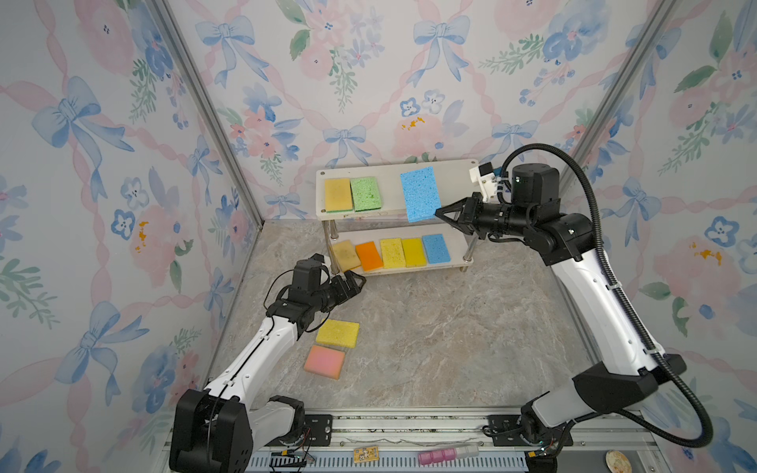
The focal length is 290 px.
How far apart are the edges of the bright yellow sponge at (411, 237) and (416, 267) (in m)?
0.12
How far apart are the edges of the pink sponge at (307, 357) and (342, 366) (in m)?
0.11
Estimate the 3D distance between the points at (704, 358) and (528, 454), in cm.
43.5
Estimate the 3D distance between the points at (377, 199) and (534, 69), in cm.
58.0
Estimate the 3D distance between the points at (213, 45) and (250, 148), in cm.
29.7
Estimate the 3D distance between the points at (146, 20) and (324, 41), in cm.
40.8
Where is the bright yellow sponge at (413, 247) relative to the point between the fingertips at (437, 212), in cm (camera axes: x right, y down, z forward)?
-1.0, 7.0, 40.5
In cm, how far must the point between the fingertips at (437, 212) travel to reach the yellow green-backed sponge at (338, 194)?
28.9
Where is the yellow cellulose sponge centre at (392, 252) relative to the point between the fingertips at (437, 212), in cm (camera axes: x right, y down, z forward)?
-8.3, 8.7, 38.5
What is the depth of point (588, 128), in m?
0.94
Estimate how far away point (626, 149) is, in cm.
83.8
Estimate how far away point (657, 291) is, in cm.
73.6
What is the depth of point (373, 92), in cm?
88.2
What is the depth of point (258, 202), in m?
1.19
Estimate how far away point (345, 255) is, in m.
1.01
